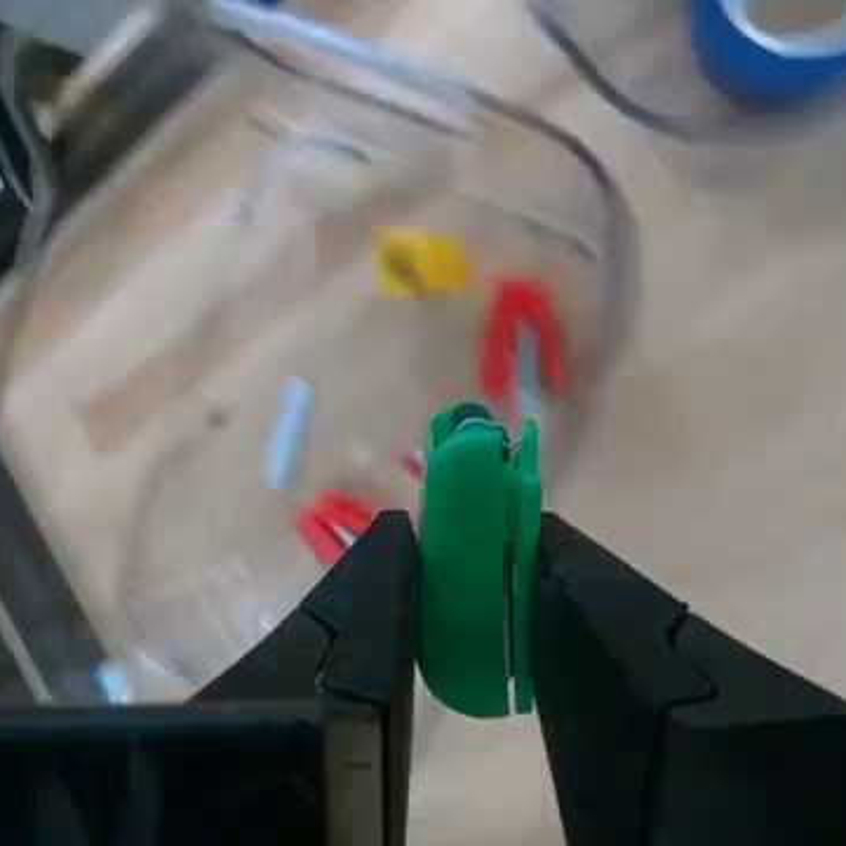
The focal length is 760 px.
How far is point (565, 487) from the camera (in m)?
0.257
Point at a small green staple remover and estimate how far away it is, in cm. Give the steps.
Pixel: (468, 576)
Edges: (425, 558), (535, 563)
Size in the image = √((535 - 425)² + (563 - 558)²) = 110 px
True size ≈ 1.3 cm
Depth = focal length · true size / size in the image = 760 · 1.3 / 110 = 9.0 cm
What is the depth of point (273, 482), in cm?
30.0
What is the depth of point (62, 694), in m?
0.346
